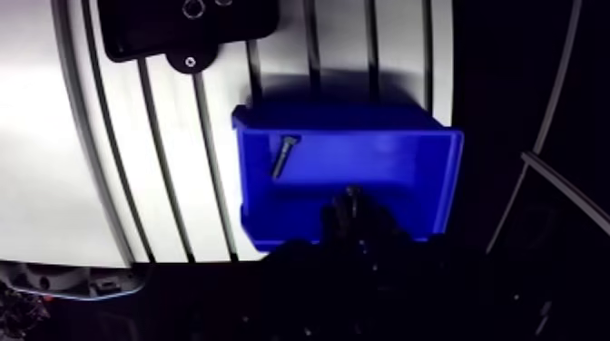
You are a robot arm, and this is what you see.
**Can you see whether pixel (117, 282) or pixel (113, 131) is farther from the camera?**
pixel (117, 282)

